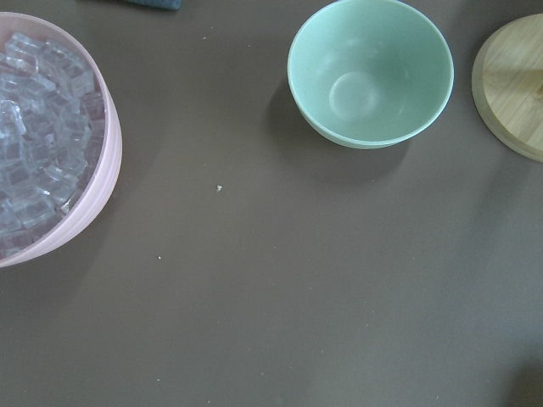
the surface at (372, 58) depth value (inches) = 14.4
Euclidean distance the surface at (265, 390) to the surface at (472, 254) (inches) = 8.3
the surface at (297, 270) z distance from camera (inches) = 13.6
